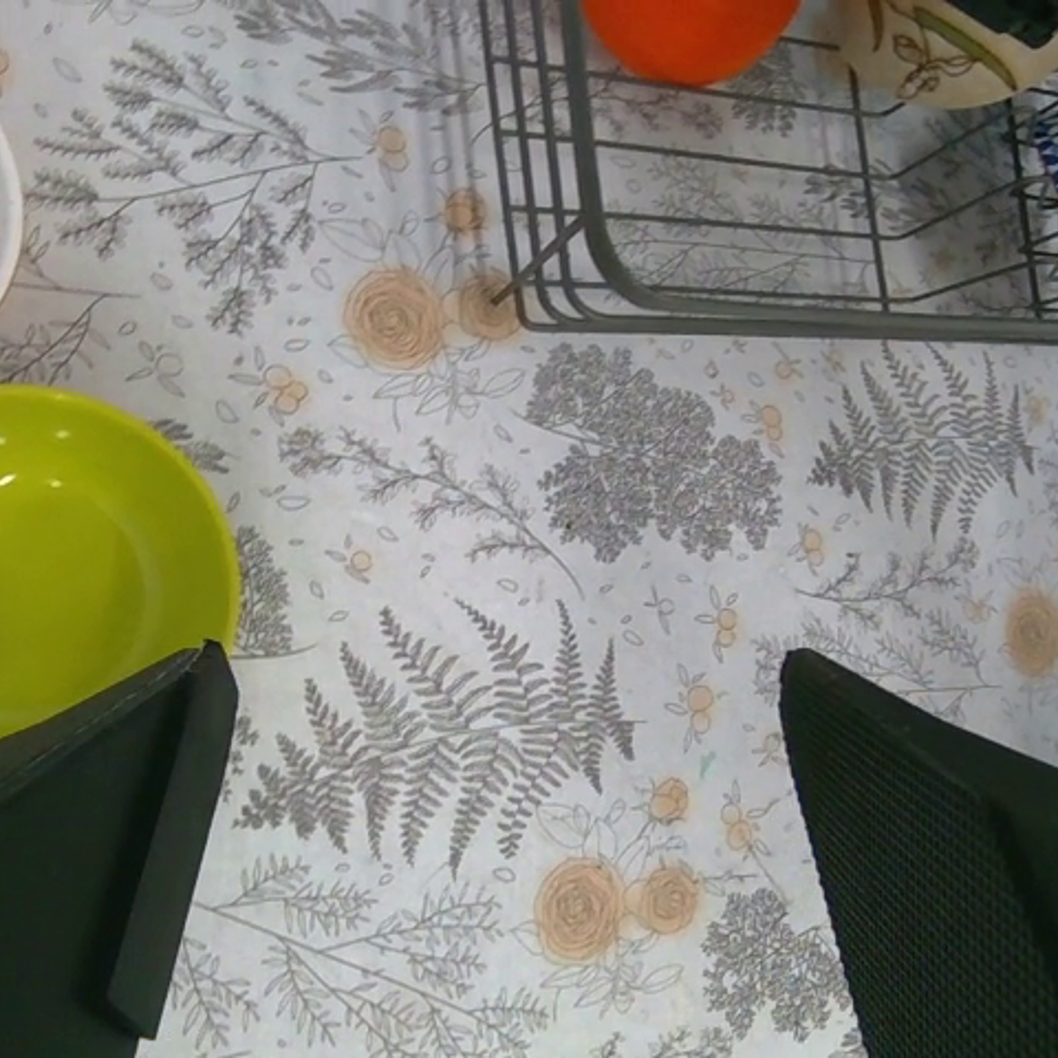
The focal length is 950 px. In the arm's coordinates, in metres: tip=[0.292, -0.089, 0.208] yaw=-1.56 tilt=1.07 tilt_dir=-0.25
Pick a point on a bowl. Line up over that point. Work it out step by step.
Bowl: at (5, 560)
Spot straight below the gripper: (263, 662)
Gap right in the image ≈ -0.081 m
Gap up in the image ≈ 0.030 m
Image right, in the arm's axes = (cos(yaw), sin(yaw)) = (cos(-1.56), sin(-1.56)) = (0.011, -1.000)
Image up, in the arm's axes = (-sin(yaw), cos(yaw)) = (1.000, 0.011)
Move = gap right × image right + gap up × image up = -0.081 × (0.011, -1.000) + 0.030 × (1.000, 0.011) = (0.029, 0.081) m
Goal = tip + move = (0.292, -0.089) + (0.029, 0.081) = (0.321, -0.008) m
Length of the move = √(0.029² + 0.081²) = 0.086 m
Lined up already (within 0.02 m)? 0.086 ≥ 0.02, so no
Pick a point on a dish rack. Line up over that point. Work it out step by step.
Dish rack: at (779, 203)
Spot straight below the gripper: (263, 662)
Gap right in the image ≈ 0.230 m
Gap up in the image ≈ 0.216 m
Image right, in the arm's axes = (cos(yaw), sin(yaw)) = (cos(-1.56), sin(-1.56)) = (0.011, -1.000)
Image up, in the arm's axes = (-sin(yaw), cos(yaw)) = (1.000, 0.011)
Move = gap right × image right + gap up × image up = 0.230 × (0.011, -1.000) + 0.216 × (1.000, 0.011) = (0.219, -0.228) m
Goal = tip + move = (0.292, -0.089) + (0.219, -0.228) = (0.511, -0.317) m
Length of the move = √(0.219² + (-0.228)²) = 0.316 m
Lined up already (within 0.02 m)? 0.316 ≥ 0.02, so no
